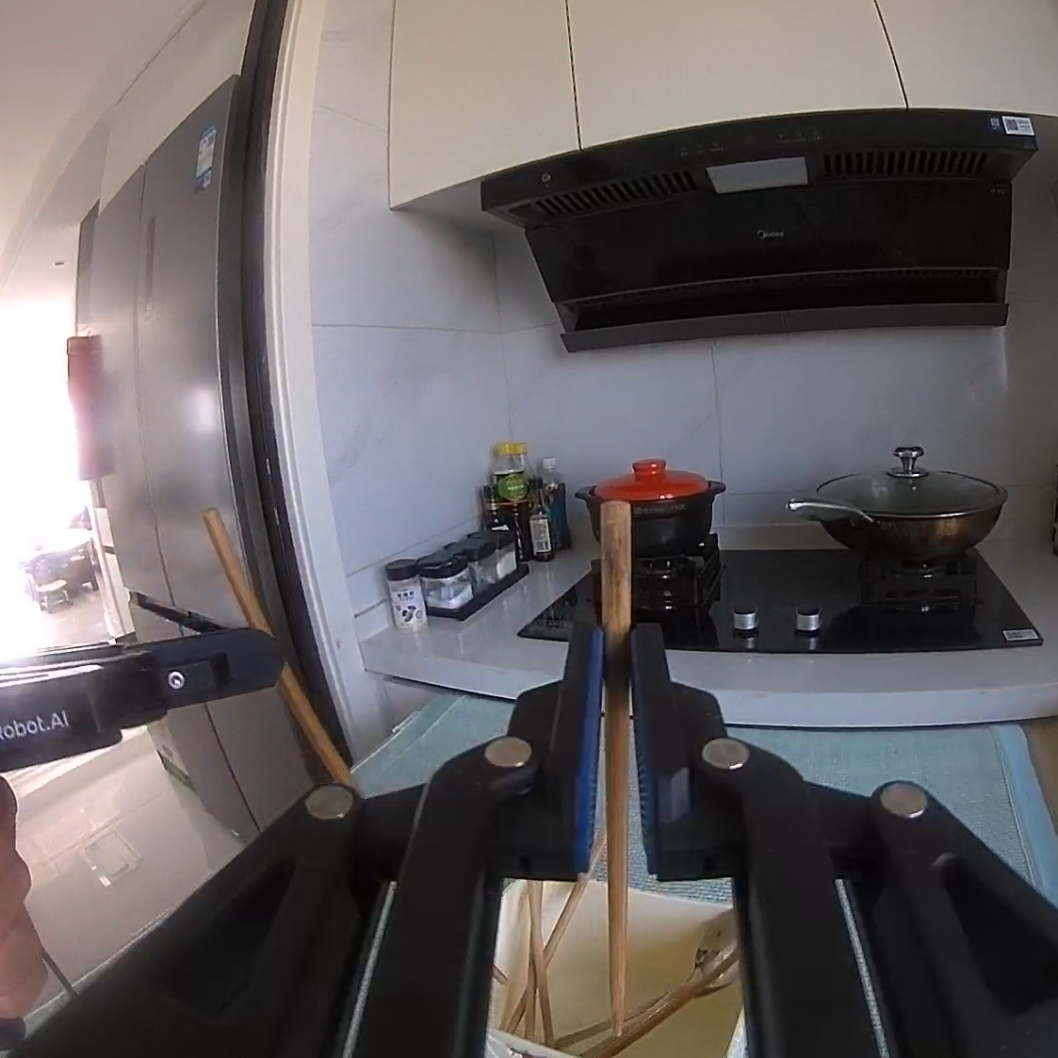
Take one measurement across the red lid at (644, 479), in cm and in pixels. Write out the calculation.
True size ~ 16.6 cm
Edge pixels: (601, 483), (702, 476)
Size in the image = sqrt((702 - 601)**2 + (483 - 476)**2) = 101 px
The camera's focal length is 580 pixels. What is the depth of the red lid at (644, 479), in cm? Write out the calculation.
Distance from the camera = focal length * true size / size in the image = 580 * 16.6 / 101 = 95.3 cm
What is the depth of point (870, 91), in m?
0.606
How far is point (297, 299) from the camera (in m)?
0.715
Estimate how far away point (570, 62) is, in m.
0.738
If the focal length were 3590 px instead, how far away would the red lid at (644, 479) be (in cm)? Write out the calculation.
Distance from the camera = focal length * true size / size in the image = 3590 * 16.6 / 101 = 590.0 cm
